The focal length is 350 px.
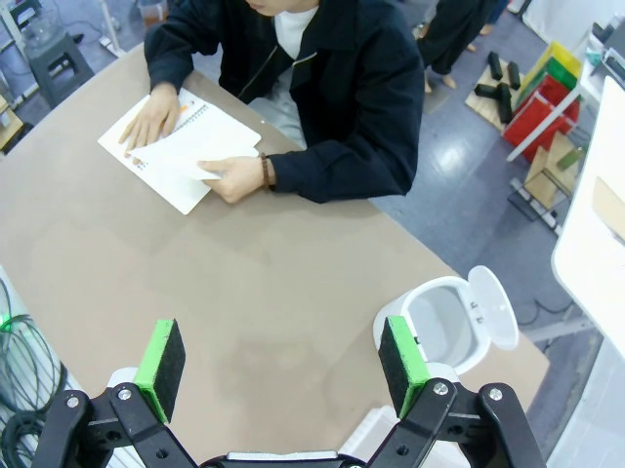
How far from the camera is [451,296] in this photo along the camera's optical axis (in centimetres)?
50.0

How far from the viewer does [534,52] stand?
237.6 cm

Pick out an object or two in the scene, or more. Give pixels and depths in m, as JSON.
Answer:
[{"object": "bin", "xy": [444, 327], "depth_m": 0.553}]

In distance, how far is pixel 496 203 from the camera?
1.759m

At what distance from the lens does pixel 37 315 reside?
0.498 meters

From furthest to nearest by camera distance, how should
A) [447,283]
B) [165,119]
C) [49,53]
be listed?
[49,53] → [165,119] → [447,283]

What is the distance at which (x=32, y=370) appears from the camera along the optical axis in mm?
577

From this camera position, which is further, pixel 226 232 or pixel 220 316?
pixel 226 232

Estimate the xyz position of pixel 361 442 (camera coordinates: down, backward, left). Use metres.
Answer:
(0.309, -0.493, -0.077)

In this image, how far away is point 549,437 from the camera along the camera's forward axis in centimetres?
135.8

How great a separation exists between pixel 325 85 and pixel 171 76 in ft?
1.032

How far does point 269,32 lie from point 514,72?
225.1 cm

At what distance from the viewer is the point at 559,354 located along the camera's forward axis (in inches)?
59.98

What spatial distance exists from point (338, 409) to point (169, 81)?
685 millimetres

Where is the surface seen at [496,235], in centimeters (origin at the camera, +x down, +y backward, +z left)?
(-4.7, -169.0, -96.1)

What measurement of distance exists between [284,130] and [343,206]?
0.335 meters

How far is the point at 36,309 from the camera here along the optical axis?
1.644ft

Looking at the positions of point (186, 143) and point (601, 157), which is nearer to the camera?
point (186, 143)
